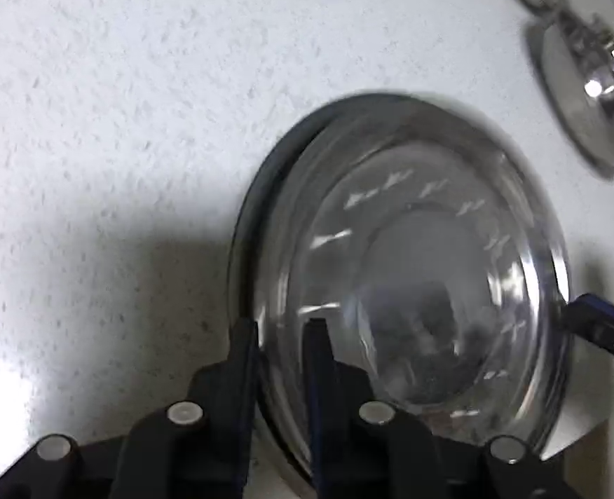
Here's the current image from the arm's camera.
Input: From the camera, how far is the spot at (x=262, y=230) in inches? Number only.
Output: 5.2
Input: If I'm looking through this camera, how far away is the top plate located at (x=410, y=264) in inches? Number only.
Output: 6.7
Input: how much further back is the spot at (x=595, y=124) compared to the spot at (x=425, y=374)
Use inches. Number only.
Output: 4.3
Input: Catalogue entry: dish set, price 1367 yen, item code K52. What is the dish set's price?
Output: 1367 yen
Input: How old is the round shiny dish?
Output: Can't tell from the photo.
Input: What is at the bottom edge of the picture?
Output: Black gripper fingers
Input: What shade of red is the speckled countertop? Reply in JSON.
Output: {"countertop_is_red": false, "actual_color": "white or light grey"}
